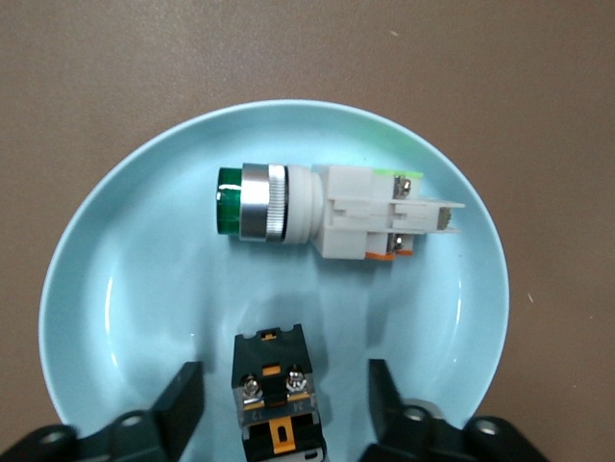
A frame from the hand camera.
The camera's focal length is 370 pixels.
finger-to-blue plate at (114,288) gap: 0.080 m
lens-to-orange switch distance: 0.132 m
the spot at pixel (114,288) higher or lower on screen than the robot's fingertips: higher
